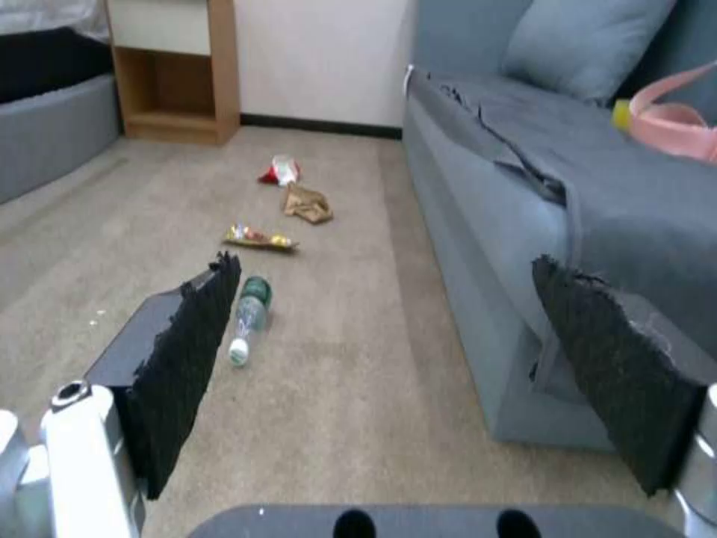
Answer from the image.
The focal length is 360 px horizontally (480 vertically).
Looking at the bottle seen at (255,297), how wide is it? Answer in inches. Maybe 2.1 in.
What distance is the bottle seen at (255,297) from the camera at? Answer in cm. Close to 69.4 cm.
